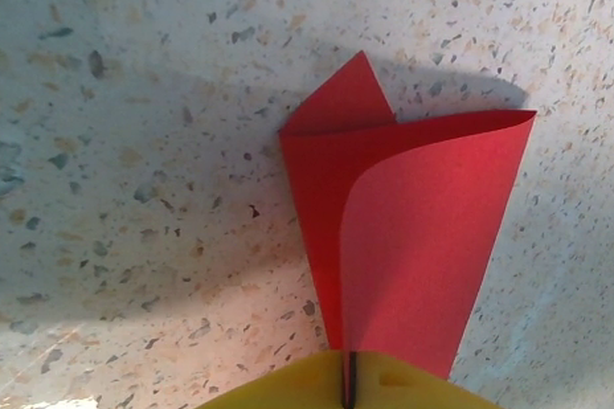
Are you pointing at the red paper at pixel (402,230) closely enough that the miss is under 1 inch? (yes/no) yes
